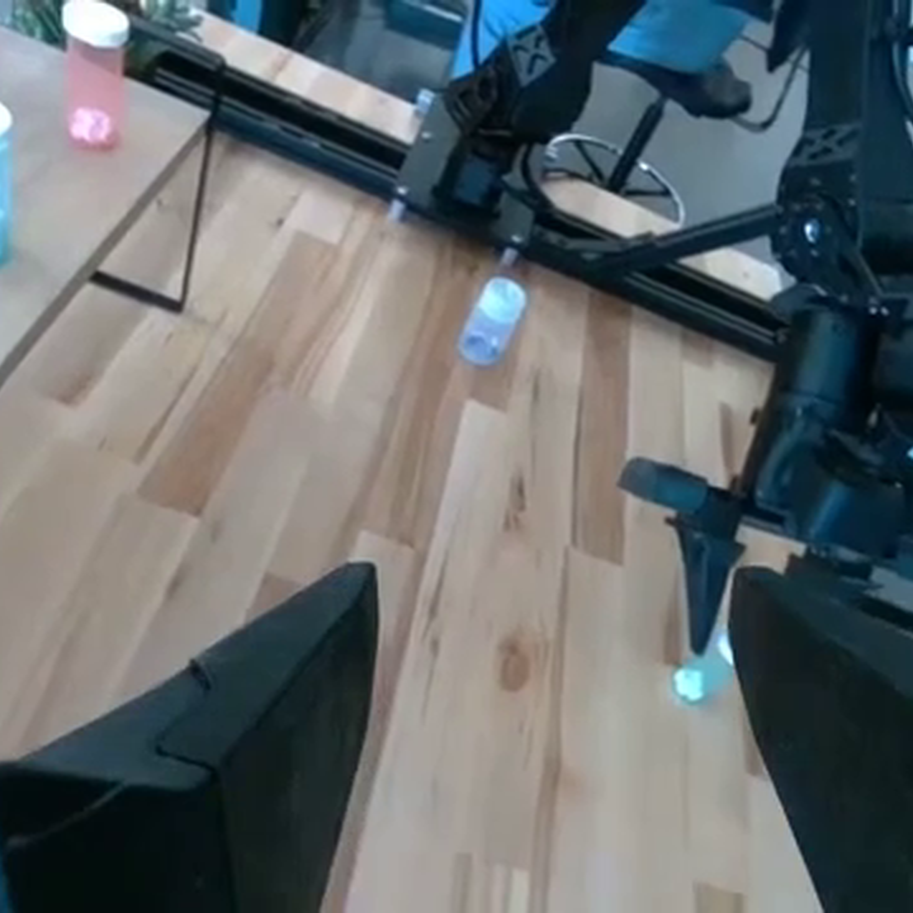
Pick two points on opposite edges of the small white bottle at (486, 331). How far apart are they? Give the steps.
Actual size ≈ 7.1 cm
Edge pixels: (471, 363), (512, 281)
Size in pixels = sqrt((512 - 471)^2 + (363 - 281)^2) = 92 px
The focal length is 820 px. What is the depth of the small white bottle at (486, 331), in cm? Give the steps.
Depth = focal length * actual size / size in pixels = 820 * 7.1 / 92 = 63.3 cm
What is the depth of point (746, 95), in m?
0.602
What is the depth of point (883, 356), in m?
0.424
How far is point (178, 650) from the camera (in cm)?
41.3
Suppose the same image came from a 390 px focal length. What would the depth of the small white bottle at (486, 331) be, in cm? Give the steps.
Depth = focal length * actual size / size in pixels = 390 * 7.1 / 92 = 30.1 cm
